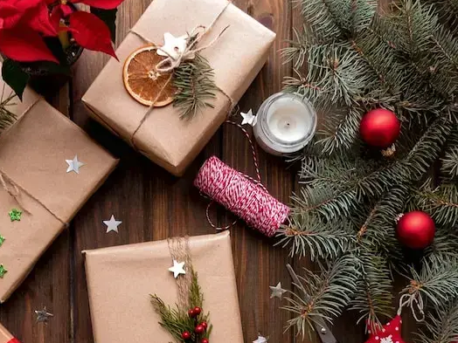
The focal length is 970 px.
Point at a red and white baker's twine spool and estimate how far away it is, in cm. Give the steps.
Location: (241, 193)
Edge pixels: (204, 162), (280, 225)
Apparent size = sqrt((280 - 204)**2 + (225 - 162)**2) = 99 px
Actual size ~ 11.2 cm
Distance = focal length * actual size / apparent size = 970 * 11.2 / 99 = 109.7 cm
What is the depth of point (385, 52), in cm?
107.2
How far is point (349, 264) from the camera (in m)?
1.088
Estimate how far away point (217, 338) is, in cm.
111.3
